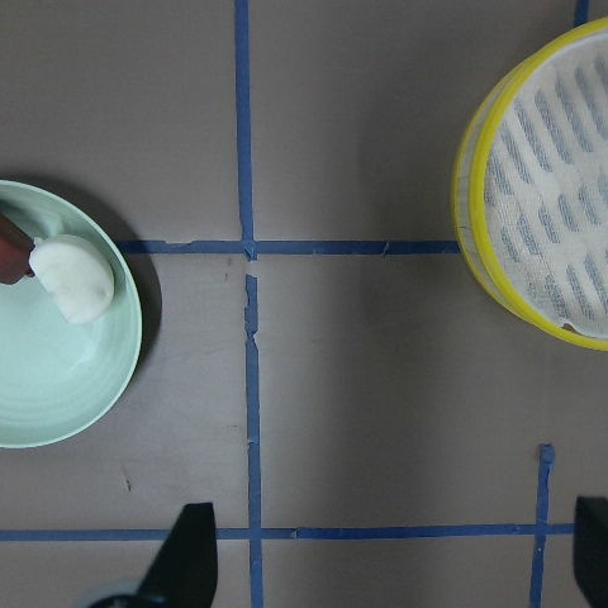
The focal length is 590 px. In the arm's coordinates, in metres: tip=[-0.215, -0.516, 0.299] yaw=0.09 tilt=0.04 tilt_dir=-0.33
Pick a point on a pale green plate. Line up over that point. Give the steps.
Pale green plate: pixel (25, 379)
Spot straight below the gripper: (349, 328)
Offset right in the image ≈ -0.257 m
Offset up in the image ≈ -0.032 m
Image right, in the arm's axes = (cos(yaw), sin(yaw)) = (cos(0.09), sin(0.09)) = (0.996, 0.090)
Image up, in the arm's axes = (-sin(yaw), cos(yaw)) = (-0.090, 0.996)
Move = offset right × image right + offset up × image up = -0.257 × (0.996, 0.090) + (-0.032) × (-0.090, 0.996) = (-0.253, -0.055) m
Target = tip + move = (-0.215, -0.516) + (-0.253, -0.055) = (-0.468, -0.571) m
Length of the move = √((-0.253)² + (-0.055)²) = 0.259 m
Lined up before the move (within 0.02 m)? 0.259 ≥ 0.02, so no
